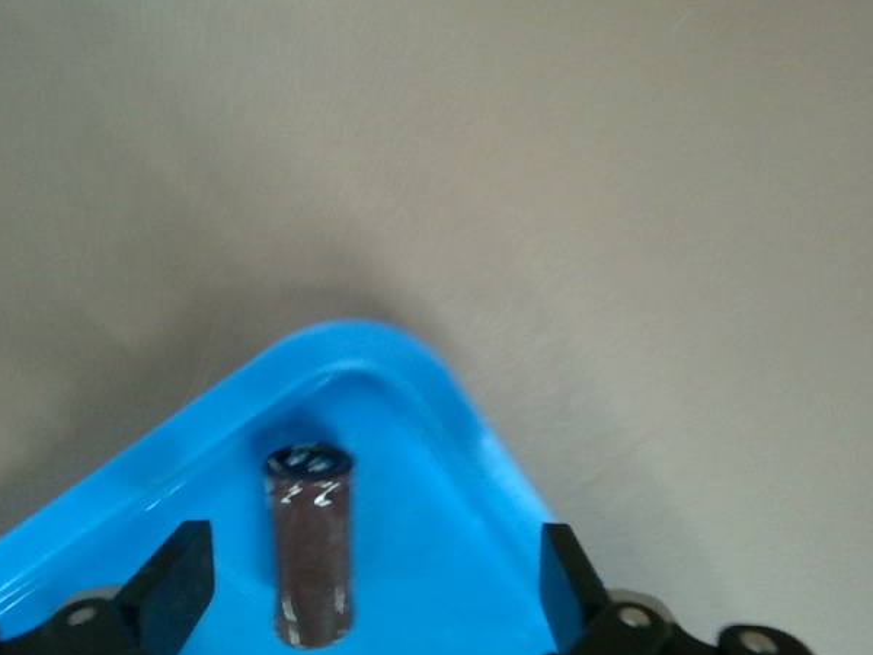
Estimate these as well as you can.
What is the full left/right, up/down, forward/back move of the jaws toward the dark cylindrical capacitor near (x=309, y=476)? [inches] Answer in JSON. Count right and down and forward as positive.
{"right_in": -0.7, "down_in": -0.9, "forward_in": -0.1}
